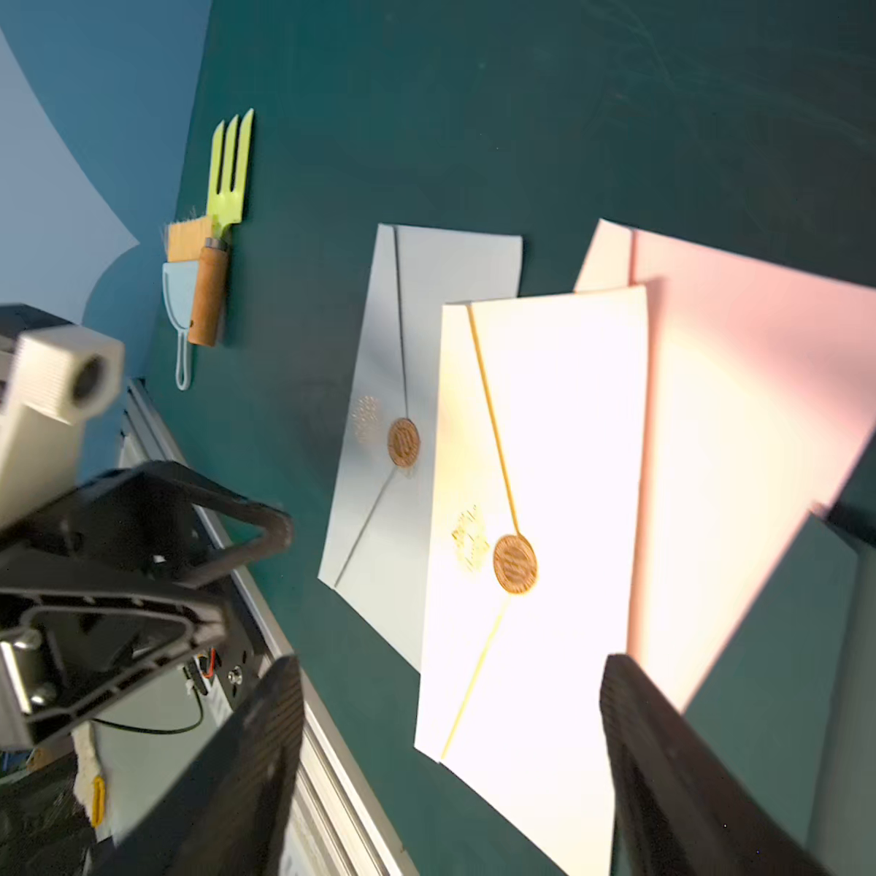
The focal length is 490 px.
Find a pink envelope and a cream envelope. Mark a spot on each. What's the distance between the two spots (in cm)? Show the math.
Pink envelope: pixel (784, 354), depth ≈ 15.9 cm
Cream envelope: pixel (540, 412), depth ≈ 22.0 cm
Offset in the image plane ≈ 6.9 cm
Depth offset = 22.0 - 15.9 = 6.1 cm
Total distance = sqrt(offset in the image plane^2 + depth offset^2) = sqrt(6.9^2 + 6.1^2) = 9.2 cm
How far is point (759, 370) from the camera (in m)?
0.16
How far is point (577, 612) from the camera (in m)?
0.21
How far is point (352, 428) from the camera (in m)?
0.31
